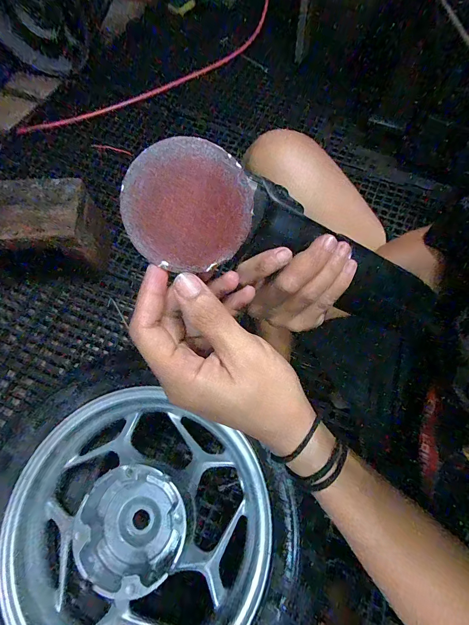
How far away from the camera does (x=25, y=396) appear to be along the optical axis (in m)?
0.738

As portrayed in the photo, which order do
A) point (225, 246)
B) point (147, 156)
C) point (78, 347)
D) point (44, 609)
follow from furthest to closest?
point (78, 347) > point (44, 609) > point (225, 246) > point (147, 156)

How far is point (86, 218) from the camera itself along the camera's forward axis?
2.321ft

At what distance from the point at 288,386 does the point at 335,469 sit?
0.198 ft

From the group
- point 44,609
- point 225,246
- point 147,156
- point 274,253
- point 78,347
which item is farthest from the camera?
point 78,347

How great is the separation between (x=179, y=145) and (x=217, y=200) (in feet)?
0.112

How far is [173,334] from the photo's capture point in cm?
21.1

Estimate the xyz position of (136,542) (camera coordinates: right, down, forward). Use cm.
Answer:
(-13.2, 30.8, 43.0)

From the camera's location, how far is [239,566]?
0.430m

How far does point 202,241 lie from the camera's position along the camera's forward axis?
193mm

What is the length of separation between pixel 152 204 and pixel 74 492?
0.505 m

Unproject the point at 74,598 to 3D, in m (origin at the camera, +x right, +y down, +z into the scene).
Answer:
(-0.219, 0.390, 0.437)

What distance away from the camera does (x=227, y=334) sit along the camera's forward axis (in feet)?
0.598

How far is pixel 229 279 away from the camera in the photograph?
21.5cm

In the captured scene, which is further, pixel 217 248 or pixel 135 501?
pixel 135 501

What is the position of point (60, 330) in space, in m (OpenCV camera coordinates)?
(-0.439, 0.046, 0.806)

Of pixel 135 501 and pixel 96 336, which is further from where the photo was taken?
pixel 96 336

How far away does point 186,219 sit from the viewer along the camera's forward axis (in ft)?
0.612

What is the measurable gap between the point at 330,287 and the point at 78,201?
2.118ft

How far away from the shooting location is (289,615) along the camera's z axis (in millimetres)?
372

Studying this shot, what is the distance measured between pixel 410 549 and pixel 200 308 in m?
0.214

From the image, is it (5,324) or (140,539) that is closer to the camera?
(140,539)

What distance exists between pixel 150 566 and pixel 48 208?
69.2cm
